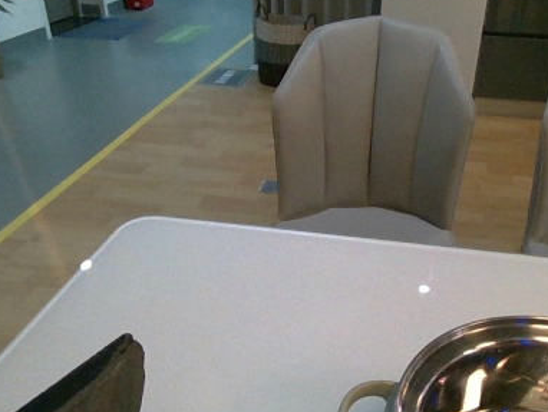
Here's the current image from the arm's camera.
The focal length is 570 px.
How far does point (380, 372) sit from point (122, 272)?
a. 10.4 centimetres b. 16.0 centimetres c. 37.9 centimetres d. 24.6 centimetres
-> c
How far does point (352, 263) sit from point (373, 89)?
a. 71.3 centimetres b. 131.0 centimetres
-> a
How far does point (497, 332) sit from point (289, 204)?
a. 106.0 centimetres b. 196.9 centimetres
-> a
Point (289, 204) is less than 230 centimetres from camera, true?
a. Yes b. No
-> a
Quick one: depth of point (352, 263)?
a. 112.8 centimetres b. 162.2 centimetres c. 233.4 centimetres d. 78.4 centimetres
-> d
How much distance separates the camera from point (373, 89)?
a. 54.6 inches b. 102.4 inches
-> a
